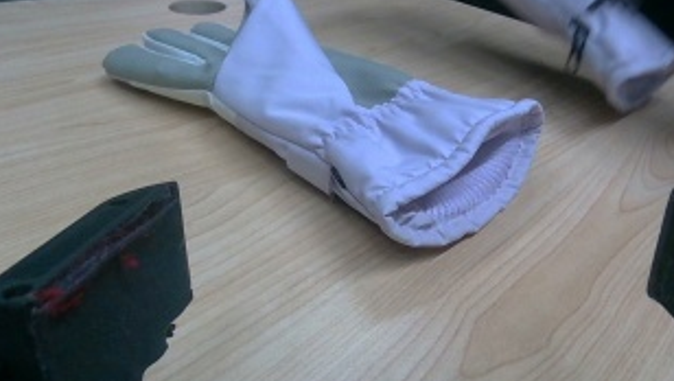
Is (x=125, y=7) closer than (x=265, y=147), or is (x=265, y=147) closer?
(x=265, y=147)

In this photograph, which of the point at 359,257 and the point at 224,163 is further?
the point at 224,163

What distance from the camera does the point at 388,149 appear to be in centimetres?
19.4

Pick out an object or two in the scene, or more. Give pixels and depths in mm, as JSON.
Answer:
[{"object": "held glove", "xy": [576, 16], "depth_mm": 286}]

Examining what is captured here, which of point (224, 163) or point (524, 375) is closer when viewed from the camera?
point (524, 375)

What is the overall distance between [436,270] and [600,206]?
98mm

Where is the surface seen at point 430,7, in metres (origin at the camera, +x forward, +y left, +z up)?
(0.488, -0.098, 0.191)

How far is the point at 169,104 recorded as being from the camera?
0.928 feet

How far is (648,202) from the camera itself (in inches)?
8.75

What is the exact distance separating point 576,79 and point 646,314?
0.234 m

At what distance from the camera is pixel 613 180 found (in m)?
0.237

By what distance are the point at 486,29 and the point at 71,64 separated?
1.123ft

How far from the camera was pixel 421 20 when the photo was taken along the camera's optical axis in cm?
44.7

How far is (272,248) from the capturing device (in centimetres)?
18.8

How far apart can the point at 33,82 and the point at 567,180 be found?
0.313 metres

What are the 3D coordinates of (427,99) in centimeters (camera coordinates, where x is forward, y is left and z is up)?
(21.2, -4.1, 4.1)

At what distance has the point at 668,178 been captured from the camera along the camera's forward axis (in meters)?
0.240

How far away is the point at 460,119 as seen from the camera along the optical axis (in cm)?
19.6
